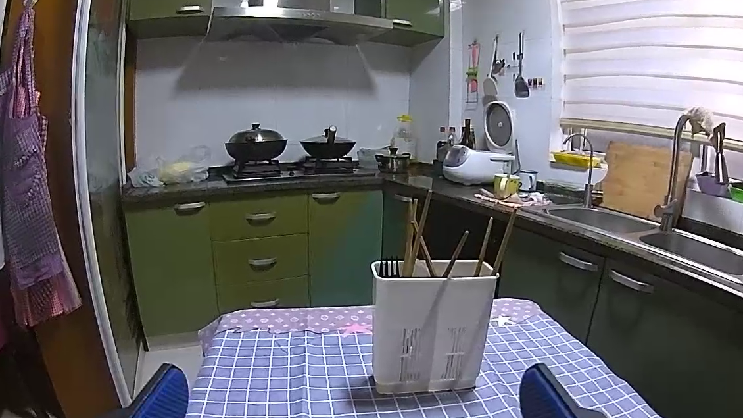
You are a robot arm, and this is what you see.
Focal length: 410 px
> How wide is the white utensil holder at x=431, y=325 from the gripper's point of view?
(A) 30 mm (B) 64 mm (C) 140 mm
C
> Please tell me the depth of the white utensil holder at x=431, y=325 as seen from the camera.
(A) 141 mm (B) 209 mm (C) 459 mm (D) 309 mm
C
